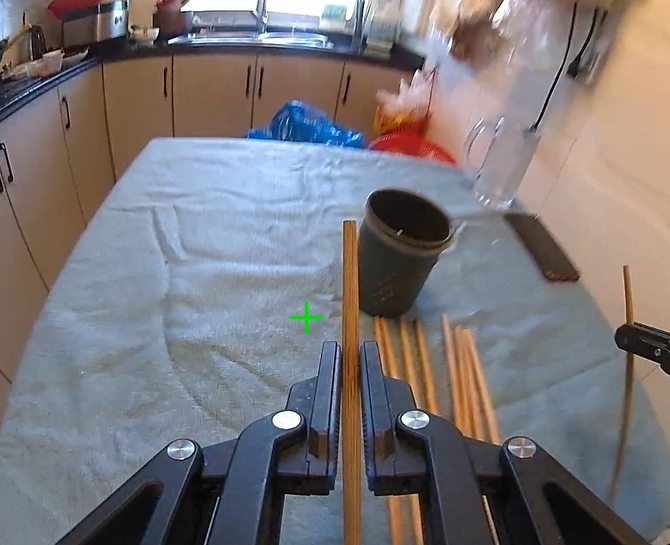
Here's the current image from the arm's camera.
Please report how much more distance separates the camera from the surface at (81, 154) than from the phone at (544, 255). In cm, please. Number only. 60.8
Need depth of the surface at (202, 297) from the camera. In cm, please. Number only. 31.2
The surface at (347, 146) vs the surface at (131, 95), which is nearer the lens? surface at (347, 146)
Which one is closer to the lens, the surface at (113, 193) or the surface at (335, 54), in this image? surface at (113, 193)
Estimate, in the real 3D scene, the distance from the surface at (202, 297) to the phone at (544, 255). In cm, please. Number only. 47.9
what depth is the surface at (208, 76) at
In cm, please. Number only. 120.1
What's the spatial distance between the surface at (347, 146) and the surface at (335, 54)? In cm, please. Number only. 76.4
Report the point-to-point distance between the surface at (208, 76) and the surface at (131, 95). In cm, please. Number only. 37.6
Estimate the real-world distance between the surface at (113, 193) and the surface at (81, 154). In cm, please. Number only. 106.5
